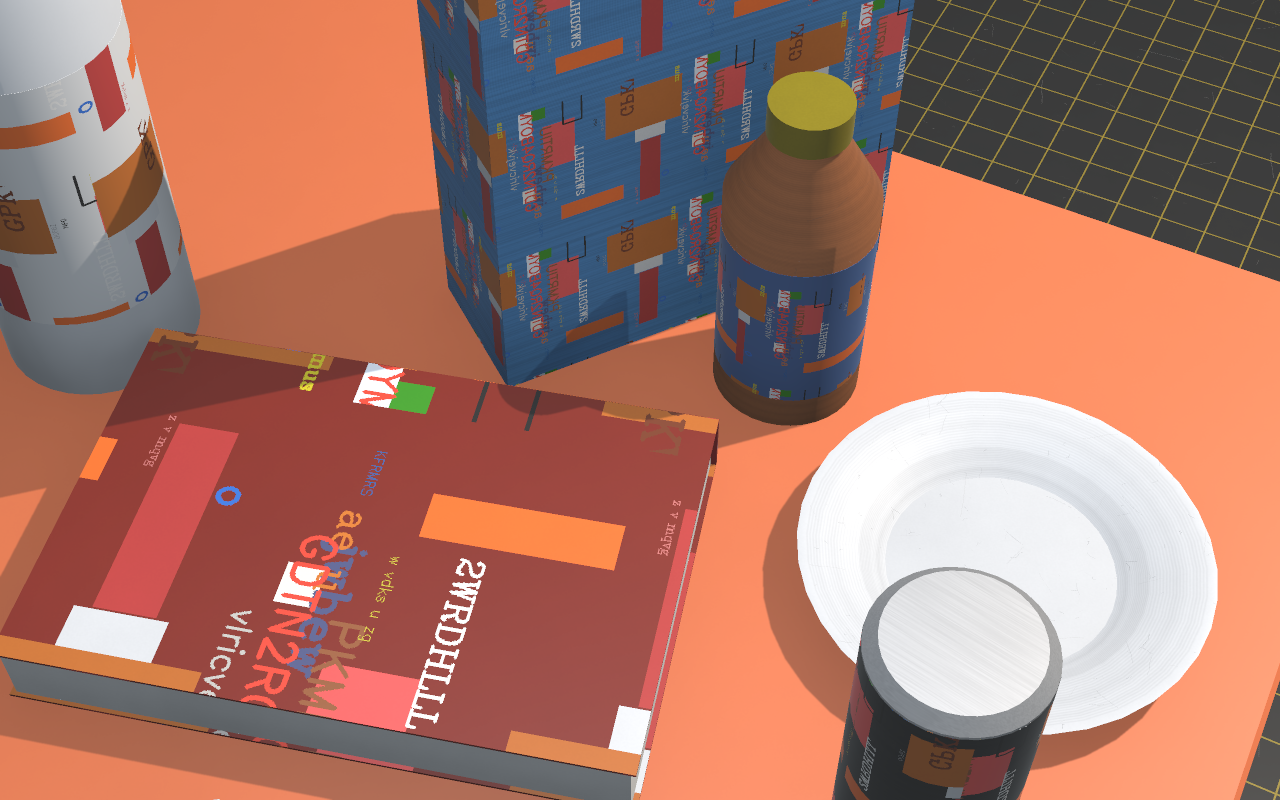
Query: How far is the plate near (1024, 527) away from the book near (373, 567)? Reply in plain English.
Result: ~9.2 inches
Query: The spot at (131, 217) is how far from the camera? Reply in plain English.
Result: I'd estimate 25.9 inches.
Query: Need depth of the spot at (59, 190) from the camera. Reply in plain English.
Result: I'd say 24.8 inches.
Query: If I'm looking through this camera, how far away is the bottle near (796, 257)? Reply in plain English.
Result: 24.8 inches or so.
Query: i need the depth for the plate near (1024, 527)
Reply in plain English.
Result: Looks like 26.2 inches.
